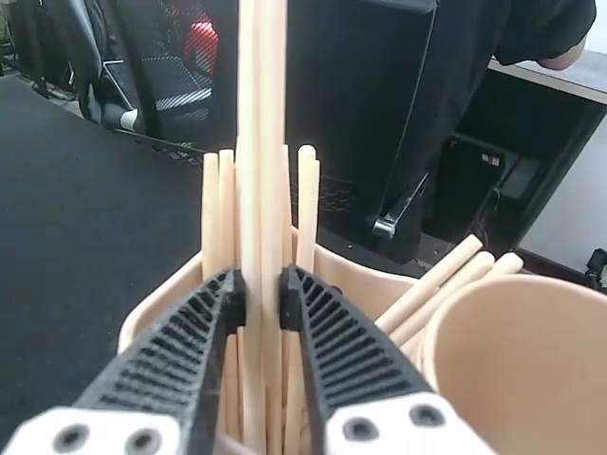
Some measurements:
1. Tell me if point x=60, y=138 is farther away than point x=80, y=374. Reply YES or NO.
YES
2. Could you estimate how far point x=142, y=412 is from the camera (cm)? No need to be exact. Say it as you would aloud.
eight centimetres
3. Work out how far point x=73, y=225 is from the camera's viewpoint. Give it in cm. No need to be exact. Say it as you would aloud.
thirty-five centimetres
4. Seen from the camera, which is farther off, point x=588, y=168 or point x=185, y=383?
point x=588, y=168
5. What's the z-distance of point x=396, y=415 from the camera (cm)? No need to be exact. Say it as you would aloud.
eight centimetres
